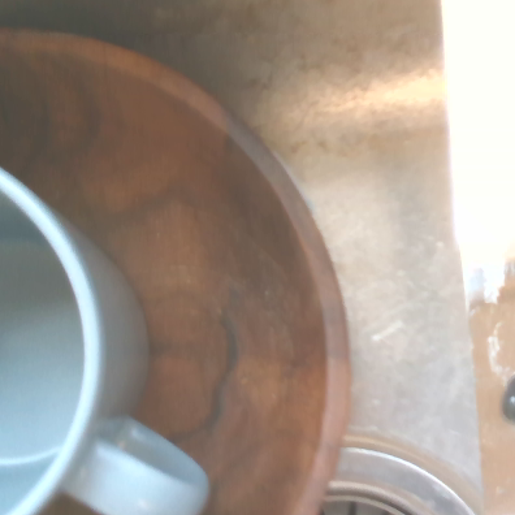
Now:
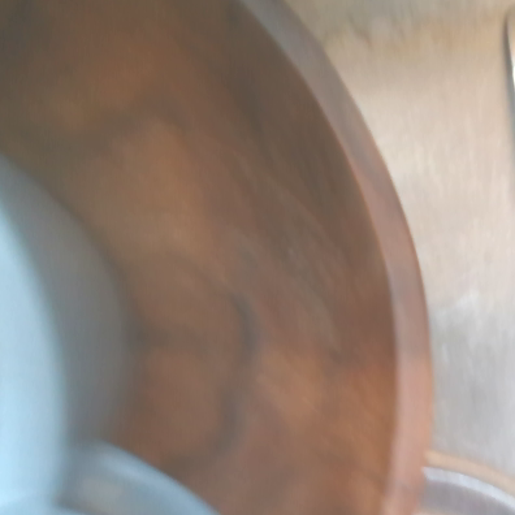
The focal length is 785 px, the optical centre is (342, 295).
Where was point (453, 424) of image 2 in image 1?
[381, 418]
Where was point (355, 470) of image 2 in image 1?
[301, 439]
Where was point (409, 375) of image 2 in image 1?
[334, 373]
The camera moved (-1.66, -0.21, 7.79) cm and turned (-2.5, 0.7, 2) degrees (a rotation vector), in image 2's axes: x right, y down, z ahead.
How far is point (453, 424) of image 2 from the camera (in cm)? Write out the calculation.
Same point in image 1: (381, 418)
Lens distortion: small
Without the rotation = (381, 418) rotated by (2.5, -0.7, -2) degrees = (375, 382)
Shift in x = 375 - 453 = -78 px
Pixels from centre = 375 - 342 = 33 px
Depth = (focal length * move right - pixels from centre * move ahead) / shift = (785 * (-1.66) - 33 * 7.79) / (-78) = (-1303.1 - 257.07) / (-78) = -1560.17 / (-78) = 20.0 cm
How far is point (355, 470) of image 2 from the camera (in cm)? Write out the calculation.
Same point in image 1: (301, 439)
Lens distortion: small
Without the rotation = (301, 439) rotated by (2.5, -0.7, -2) degrees = (296, 405)
Shift in y = 405 - 470 = -65 px
Pixels from centre = 405 - 295 = 110 px
Depth = (focal length * move down - pixels from centre * move ahead) / shift = (785 * (-0.21) - 110 * 7.79) / (-65) = (-164.85 - 856.9) / (-65) = -1021.75 / (-65) = 15.7 cm
